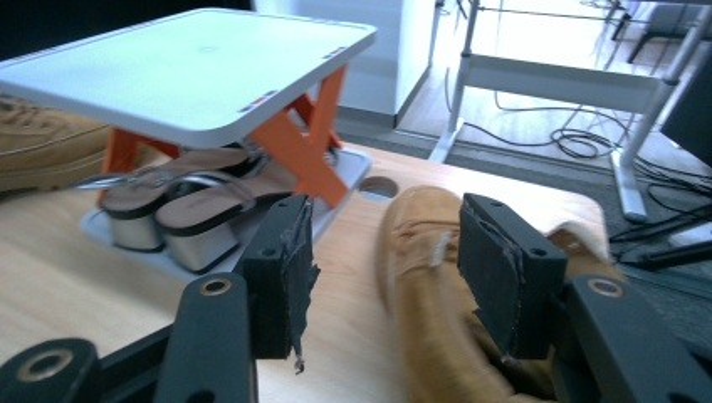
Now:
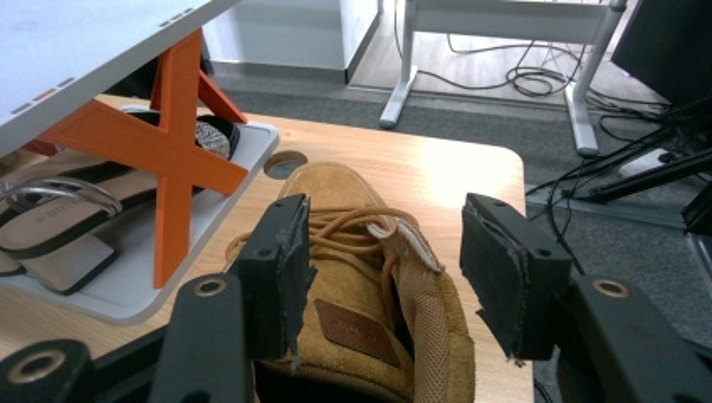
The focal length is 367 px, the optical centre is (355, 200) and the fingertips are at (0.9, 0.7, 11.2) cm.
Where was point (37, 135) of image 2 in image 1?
[249, 132]
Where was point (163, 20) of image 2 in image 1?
[325, 54]
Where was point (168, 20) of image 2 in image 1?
[329, 54]
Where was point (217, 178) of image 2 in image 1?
[329, 191]
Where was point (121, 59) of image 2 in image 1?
[302, 80]
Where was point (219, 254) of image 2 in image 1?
[323, 257]
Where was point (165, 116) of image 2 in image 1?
[313, 130]
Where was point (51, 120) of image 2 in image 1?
[258, 121]
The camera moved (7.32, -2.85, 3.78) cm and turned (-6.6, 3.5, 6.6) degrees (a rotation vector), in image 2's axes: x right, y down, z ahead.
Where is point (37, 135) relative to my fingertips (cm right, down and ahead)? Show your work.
In image 1: (249, 132)
Lens distortion: small
With the camera's turn undone = (249, 132) rotated by (6.6, -3.5, -6.6) degrees = (211, 100)
Parallax in x = 211 − 37 = 174 px
Pixels from centre = 211 − 355 = -144 px
Depth = (focal length × move right − pixels from centre × move ahead) ÷ parallax = (367 × 7.32 − (-144) × 3.78) ÷ 174 = (2686.44 − (-544.32)) ÷ 174 = 3230.76 ÷ 174 = 18.6 cm
Right of the camera ≈ -16.3 cm
Down from the camera ≈ -3.4 cm
From the fingertips = (right, down, depth) − fingertips = (-16.3, -3.4, 18.6) − (0.9, 0.7, 11.2) = (-17.2, -4.1, 7.4) cm
Is that point where the fingertips would close? no
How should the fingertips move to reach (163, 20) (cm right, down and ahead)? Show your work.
In image 1: (325, 54)
Lens distortion: small
With the camera's turn undone = (325, 54) rotated by (6.6, -3.5, -6.6) degrees = (280, 7)
Parallax in x = 280 − 163 = 117 px
Pixels from centre = 280 − 355 = -75 px
Depth = (focal length × move right − pixels from centre × move ahead) ÷ parallax = (367 × 7.32 − (-75) × 3.78) ÷ 117 = (2686.44 − (-283.5)) ÷ 117 = 2969.94 ÷ 117 = 25.4 cm
Right of the camera ≈ -13.4 cm
Down from the camera ≈ -12.6 cm
From the fingertips = (right, down, depth) − fingertips = (-13.4, -12.6, 25.4) − (0.9, 0.7, 11.2) = (-14.3, -13.3, 14.2) cm
Is that point where the fingertips would close? no
